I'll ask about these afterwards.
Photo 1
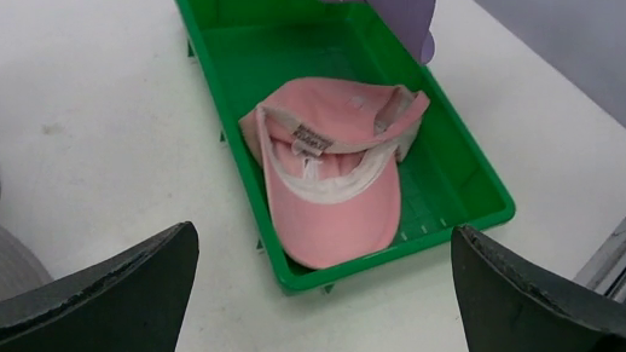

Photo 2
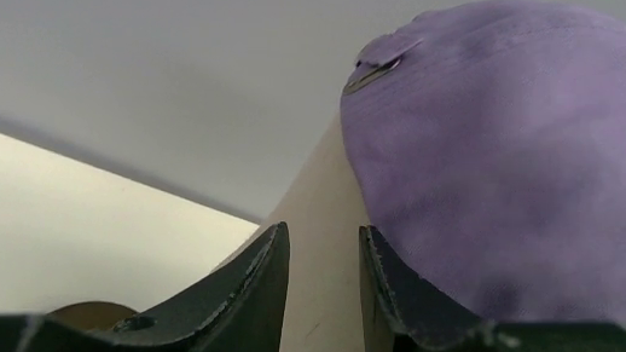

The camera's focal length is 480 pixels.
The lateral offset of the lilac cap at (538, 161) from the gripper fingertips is 59 mm to the right.
